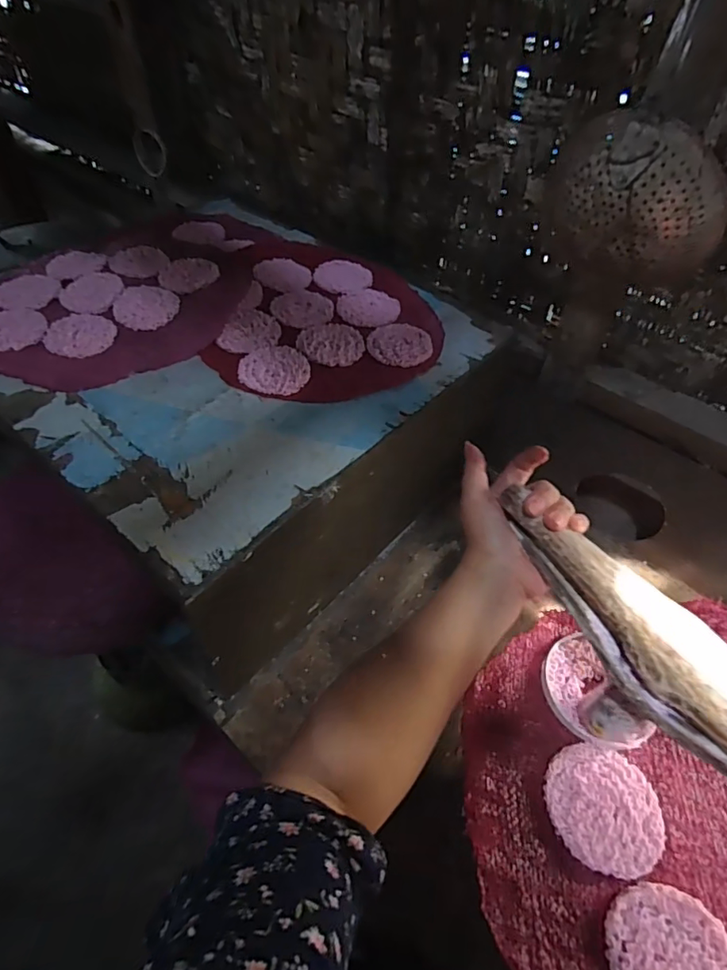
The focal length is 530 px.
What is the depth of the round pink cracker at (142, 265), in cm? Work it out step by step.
Opposite edges: (107, 262), (170, 262)
Real span ~ 8.7 cm
Span in the image = 170 - 107 = 63 px
Depth = focal length * real span / span in the image = 530 * 8.7 / 63 = 73.2 cm
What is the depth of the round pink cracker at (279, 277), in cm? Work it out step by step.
Opposite edges: (254, 275), (311, 275)
Real span ~ 8.1 cm
Span in the image = 311 - 254 = 57 px
Depth = focal length * real span / span in the image = 530 * 8.1 / 57 = 75.3 cm
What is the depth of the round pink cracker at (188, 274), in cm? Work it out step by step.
Opposite edges: (157, 280), (219, 270)
Real span ~ 8.5 cm
Span in the image = sqrt((219 - 157)**2 + (280 - 270)**2) = 63 px
Depth = focal length * real span / span in the image = 530 * 8.5 / 63 = 71.5 cm
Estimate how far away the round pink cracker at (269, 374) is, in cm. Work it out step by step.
Opposite edges: (237, 371), (310, 371)
Real span ~ 8.5 cm
Span in the image = 310 - 237 = 73 px
Depth = focal length * real span / span in the image = 530 * 8.5 / 73 = 61.7 cm
